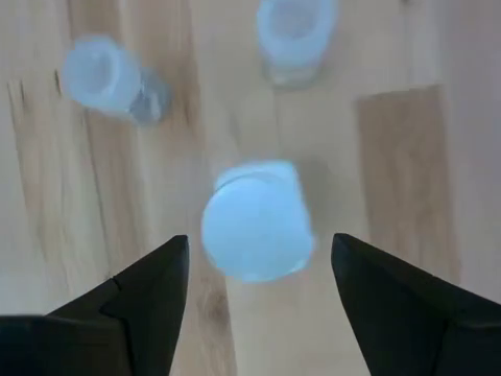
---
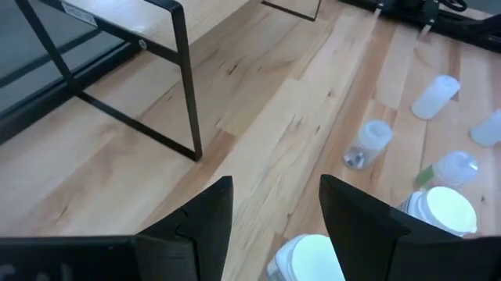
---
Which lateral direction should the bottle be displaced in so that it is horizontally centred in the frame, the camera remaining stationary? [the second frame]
left
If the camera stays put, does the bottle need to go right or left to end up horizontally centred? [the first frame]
right
